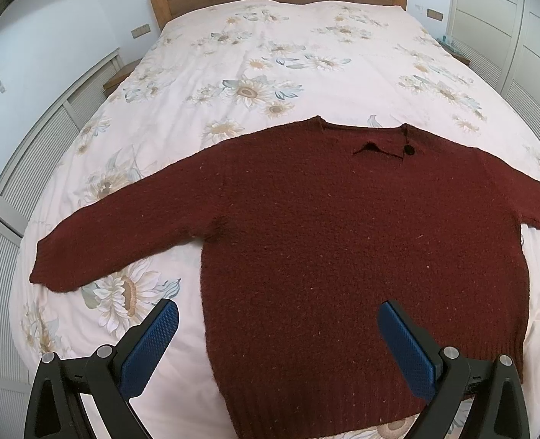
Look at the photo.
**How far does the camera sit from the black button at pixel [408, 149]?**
Approximately 325 mm

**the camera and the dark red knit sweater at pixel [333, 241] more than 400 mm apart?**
No

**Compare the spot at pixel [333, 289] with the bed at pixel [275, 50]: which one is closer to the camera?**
The spot at pixel [333, 289]

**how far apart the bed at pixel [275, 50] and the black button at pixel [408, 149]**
Approximately 593 mm

